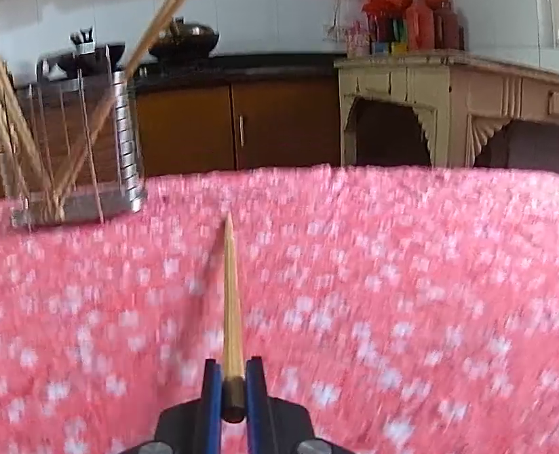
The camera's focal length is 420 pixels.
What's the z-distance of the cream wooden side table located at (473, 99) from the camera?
roughly 75.9 cm
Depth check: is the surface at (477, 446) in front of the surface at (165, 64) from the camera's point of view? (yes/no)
yes
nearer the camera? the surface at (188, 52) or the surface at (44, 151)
the surface at (44, 151)
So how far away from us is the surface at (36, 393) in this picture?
roughly 14.7 cm
